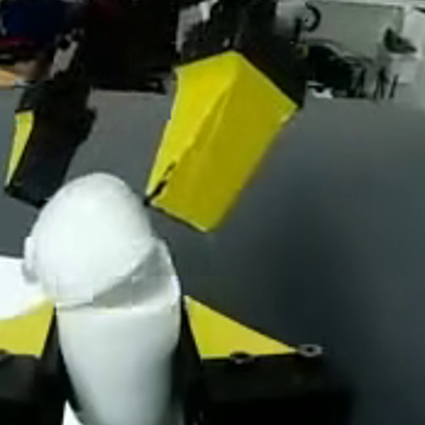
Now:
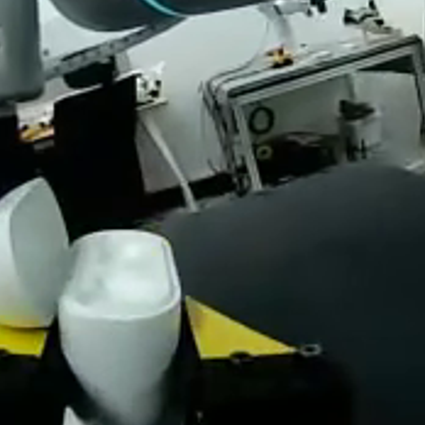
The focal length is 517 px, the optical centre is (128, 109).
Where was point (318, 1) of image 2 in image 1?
out of view
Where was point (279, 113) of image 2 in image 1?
[326, 17]
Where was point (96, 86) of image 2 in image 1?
out of view
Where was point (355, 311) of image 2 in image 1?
[379, 259]
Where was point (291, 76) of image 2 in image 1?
out of view
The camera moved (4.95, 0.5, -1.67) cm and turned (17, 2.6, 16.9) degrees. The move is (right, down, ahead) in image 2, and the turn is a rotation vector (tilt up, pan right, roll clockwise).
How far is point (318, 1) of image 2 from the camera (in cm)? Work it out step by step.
In image 1: out of view, so can't triangulate
Depth ≈ 246.3 cm
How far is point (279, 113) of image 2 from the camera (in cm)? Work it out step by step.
In image 1: (326, 17)
Lens distortion: too large to triangulate
Depth ≈ 289.3 cm
